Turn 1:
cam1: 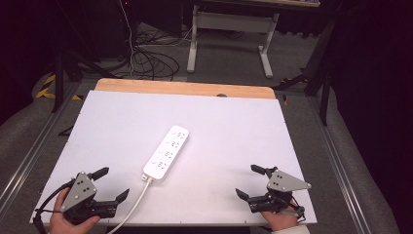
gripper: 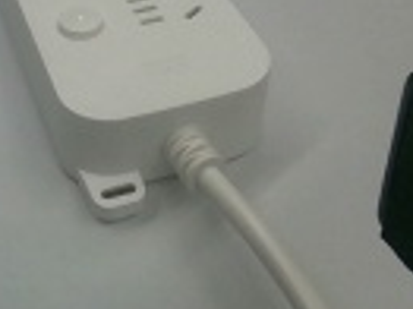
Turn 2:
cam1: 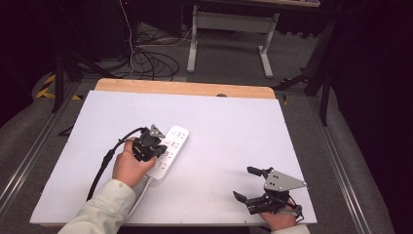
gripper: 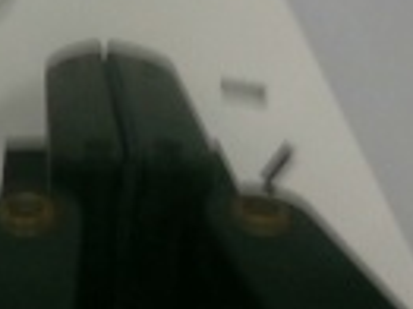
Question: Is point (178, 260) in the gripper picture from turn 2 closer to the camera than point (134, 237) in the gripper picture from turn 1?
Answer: yes

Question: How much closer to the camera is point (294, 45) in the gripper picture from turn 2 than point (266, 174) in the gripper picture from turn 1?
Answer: 102 millimetres

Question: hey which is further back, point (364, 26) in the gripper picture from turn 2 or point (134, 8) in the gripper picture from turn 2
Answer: point (364, 26) in the gripper picture from turn 2

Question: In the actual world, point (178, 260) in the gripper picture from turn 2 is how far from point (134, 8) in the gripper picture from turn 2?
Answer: 56 millimetres

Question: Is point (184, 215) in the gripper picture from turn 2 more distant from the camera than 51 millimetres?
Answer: yes

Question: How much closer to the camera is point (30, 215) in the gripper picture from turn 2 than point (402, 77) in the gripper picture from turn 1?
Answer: 191 millimetres

